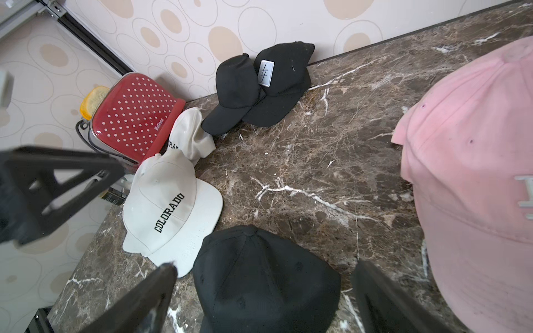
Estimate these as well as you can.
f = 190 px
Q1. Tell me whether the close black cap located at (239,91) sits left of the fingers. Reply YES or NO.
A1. YES

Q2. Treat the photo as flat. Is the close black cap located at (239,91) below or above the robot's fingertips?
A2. above

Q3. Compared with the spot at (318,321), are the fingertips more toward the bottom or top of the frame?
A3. top

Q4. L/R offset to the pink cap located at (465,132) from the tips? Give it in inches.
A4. right: 7.5 inches

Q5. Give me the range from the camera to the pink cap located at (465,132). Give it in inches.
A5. 7.0 inches

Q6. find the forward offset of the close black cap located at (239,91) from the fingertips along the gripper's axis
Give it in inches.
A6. 15.4 inches

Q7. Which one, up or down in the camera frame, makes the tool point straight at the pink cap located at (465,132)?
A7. up

